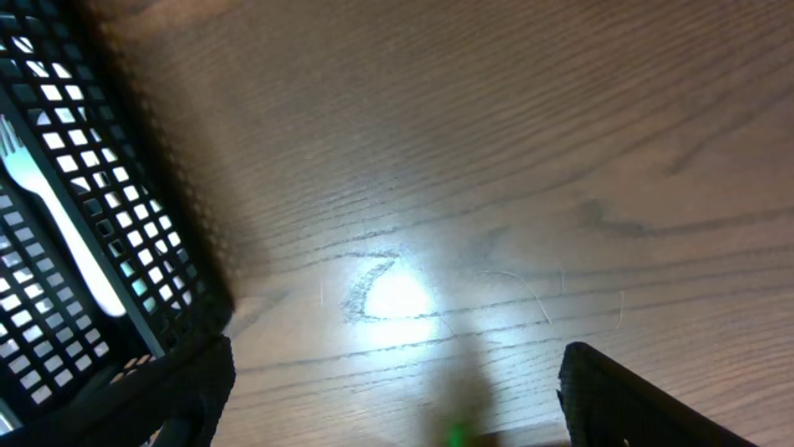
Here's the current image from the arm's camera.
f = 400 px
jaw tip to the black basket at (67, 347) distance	29.6cm
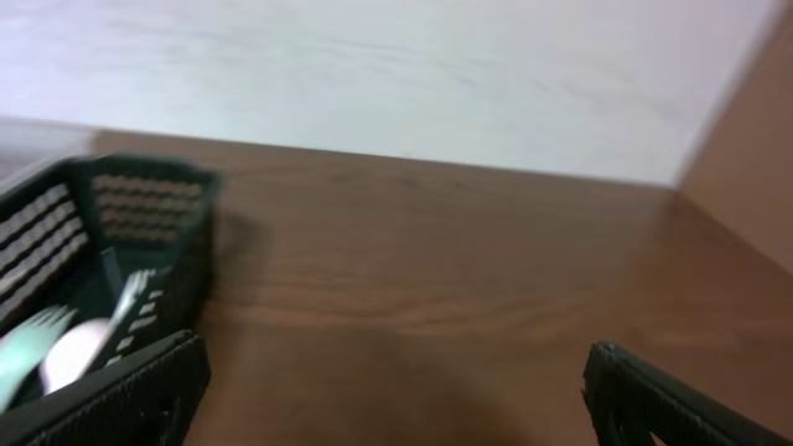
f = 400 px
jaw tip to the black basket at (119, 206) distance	33.3cm
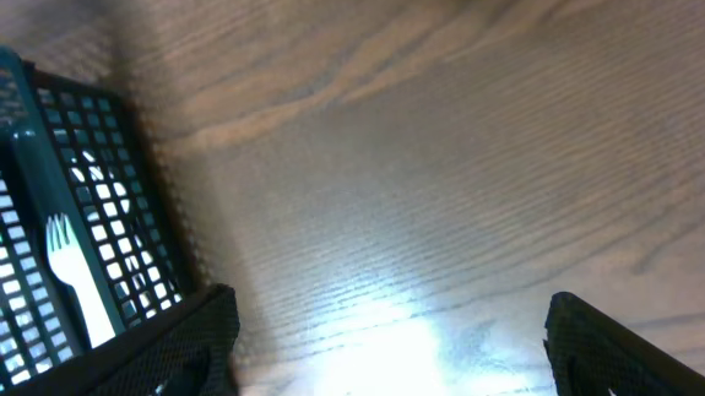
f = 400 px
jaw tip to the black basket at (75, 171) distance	23.5cm
